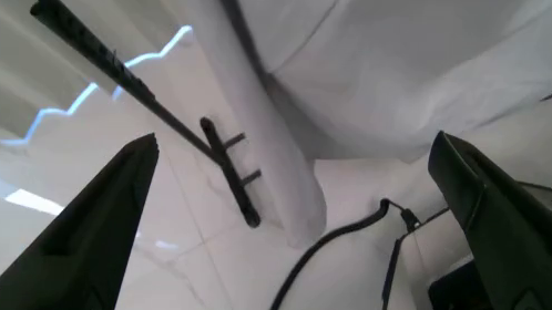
[request] how far between the spot at [154, 194] and the spot at [388, 202]
Report lengths in mm.
[reply] 725 mm
[request] how far between the spot at [183, 246] and the spot at [173, 275]
Report lengths in mm.
[reply] 88 mm
[request] how far between the spot at [52, 63] and the spot at [245, 189]
Report lengths in mm.
[reply] 792 mm
